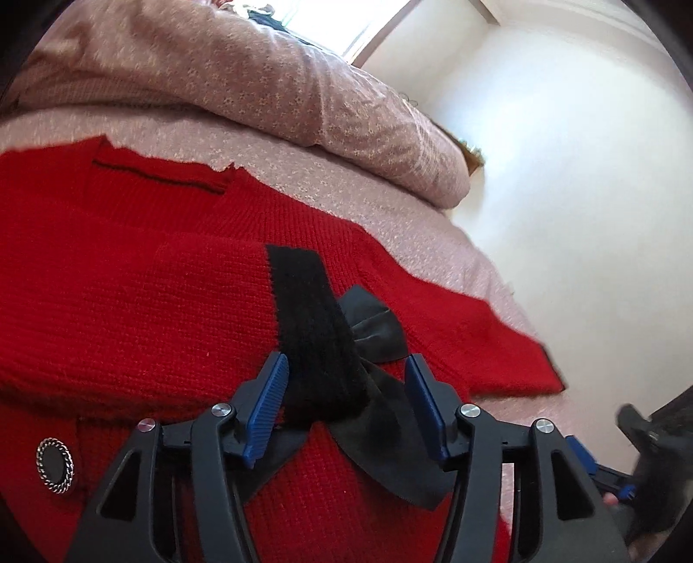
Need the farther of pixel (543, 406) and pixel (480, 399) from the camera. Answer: Pixel (543, 406)
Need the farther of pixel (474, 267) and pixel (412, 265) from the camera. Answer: Pixel (474, 267)
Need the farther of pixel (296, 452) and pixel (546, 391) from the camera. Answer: Pixel (546, 391)
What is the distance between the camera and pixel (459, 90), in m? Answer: Around 1.670 m
